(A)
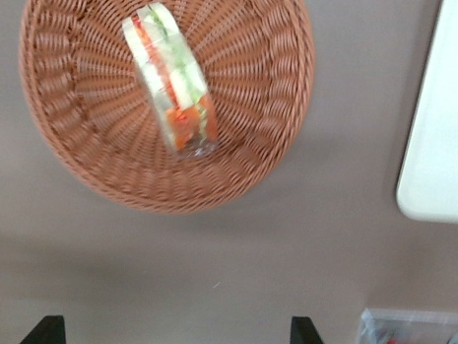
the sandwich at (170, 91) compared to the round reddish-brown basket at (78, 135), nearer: sandwich
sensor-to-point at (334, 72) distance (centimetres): 43.4
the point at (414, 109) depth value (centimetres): 44.5
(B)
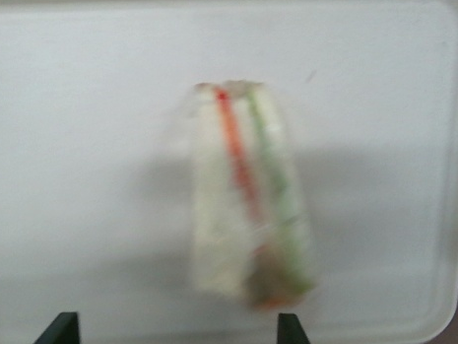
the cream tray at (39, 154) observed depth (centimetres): 25.8
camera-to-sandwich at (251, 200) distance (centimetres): 27.6
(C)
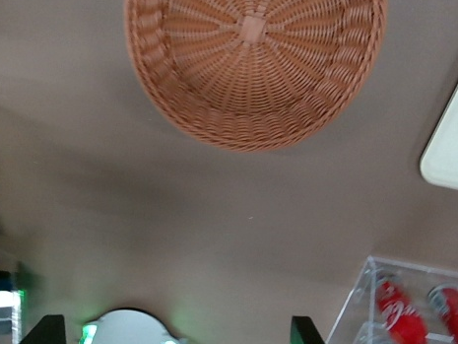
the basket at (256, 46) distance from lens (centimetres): 49.6
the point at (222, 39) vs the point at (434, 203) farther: point at (434, 203)
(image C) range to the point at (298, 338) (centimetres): 12.9
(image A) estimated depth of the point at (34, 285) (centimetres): 52.1
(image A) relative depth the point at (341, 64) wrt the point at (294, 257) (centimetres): -7.0
